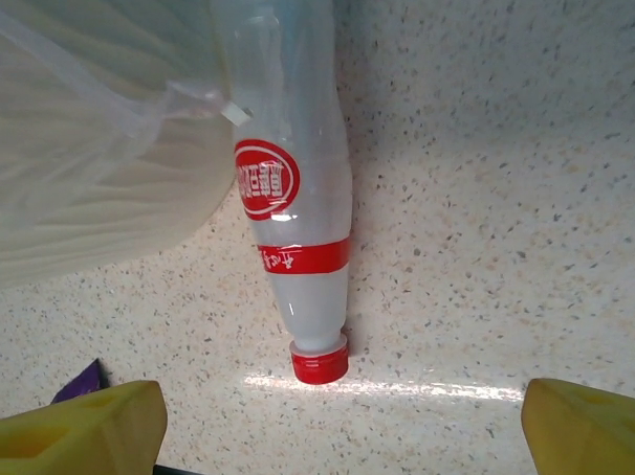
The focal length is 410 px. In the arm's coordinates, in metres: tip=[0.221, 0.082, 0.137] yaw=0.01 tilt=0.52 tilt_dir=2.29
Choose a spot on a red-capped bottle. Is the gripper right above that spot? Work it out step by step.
Red-capped bottle: pixel (299, 234)
Going straight down, the gripper lands at: (426, 298)
Offset right in the picture: about -0.050 m
Offset up in the picture: about 0.034 m
Picture right, in the arm's axes = (cos(yaw), sin(yaw)) = (cos(0.01), sin(0.01)) = (1.000, 0.010)
Picture up, in the arm's axes = (-sin(yaw), cos(yaw)) = (-0.010, 1.000)
Move = offset right * picture right + offset up * picture up = -0.050 * (1.000, 0.010) + 0.034 * (-0.010, 1.000) = (-0.050, 0.034) m
New position = tip + move = (0.221, 0.082) + (-0.050, 0.034) = (0.171, 0.116) m
Length of the move = sqrt((-0.050)^2 + 0.034^2) = 0.060 m
Lined up (within 0.02 m)? 0.060 >= 0.02, so no
